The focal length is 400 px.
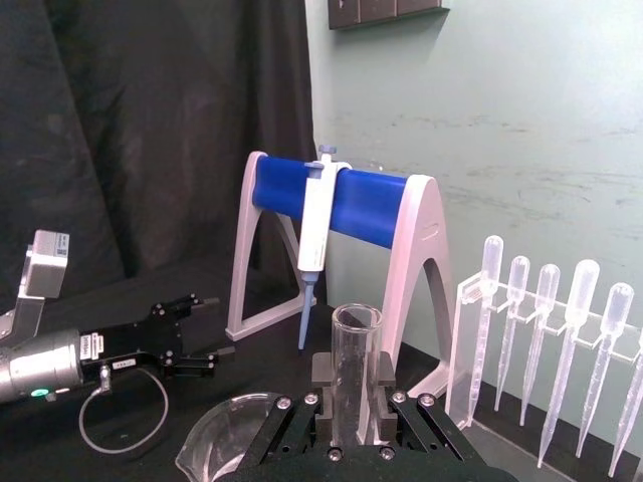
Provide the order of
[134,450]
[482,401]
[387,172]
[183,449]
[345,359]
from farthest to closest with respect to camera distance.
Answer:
[387,172], [482,401], [134,450], [183,449], [345,359]

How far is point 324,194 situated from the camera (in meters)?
0.419

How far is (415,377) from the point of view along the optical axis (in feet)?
1.696

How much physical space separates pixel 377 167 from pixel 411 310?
1.145 feet

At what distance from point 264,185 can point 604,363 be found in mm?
414

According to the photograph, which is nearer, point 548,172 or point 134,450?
point 134,450

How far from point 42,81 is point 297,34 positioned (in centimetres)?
49.4

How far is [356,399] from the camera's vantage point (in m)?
0.144

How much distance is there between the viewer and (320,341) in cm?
59.5

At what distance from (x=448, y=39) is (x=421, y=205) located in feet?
1.587

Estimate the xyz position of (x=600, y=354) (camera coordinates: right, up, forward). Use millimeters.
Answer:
(206, -84, 290)

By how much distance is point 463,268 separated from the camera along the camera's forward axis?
80.6 cm

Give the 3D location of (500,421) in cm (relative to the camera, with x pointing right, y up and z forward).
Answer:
(19.8, -19.8, 43.2)

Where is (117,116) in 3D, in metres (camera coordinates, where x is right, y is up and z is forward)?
(-0.376, 0.230, 0.725)

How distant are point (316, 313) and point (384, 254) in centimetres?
33.3

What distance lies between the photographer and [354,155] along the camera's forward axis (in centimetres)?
92.6

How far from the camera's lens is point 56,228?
70.4 cm

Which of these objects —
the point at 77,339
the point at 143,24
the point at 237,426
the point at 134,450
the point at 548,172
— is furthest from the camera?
the point at 143,24

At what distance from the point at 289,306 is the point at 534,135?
490mm

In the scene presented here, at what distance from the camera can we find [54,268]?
0.305 meters

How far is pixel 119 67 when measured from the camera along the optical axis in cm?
70.6

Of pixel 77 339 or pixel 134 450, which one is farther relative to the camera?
pixel 134 450

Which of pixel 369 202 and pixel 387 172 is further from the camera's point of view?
pixel 387 172
